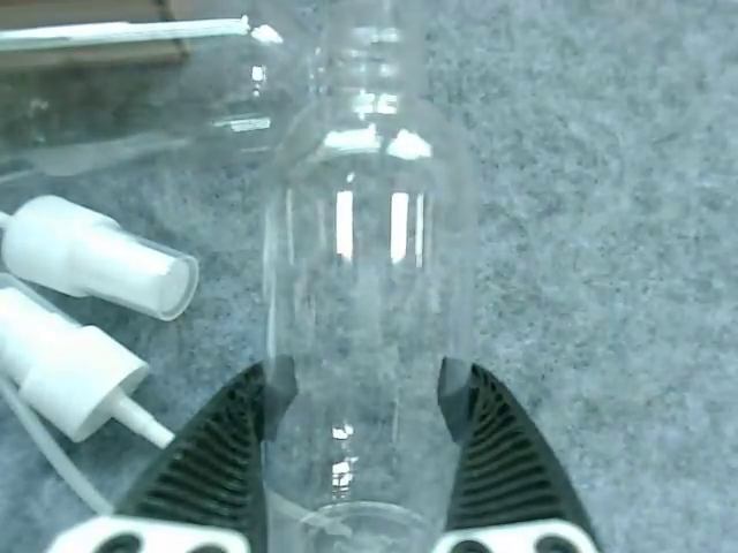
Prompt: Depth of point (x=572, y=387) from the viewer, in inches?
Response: 5.6 in

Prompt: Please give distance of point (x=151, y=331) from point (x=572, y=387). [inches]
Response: 4.5 in

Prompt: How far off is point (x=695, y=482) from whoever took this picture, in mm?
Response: 139 mm

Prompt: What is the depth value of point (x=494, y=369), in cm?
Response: 14.2 cm

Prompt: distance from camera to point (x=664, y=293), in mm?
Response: 151 mm

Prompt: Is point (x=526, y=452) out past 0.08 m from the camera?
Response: yes

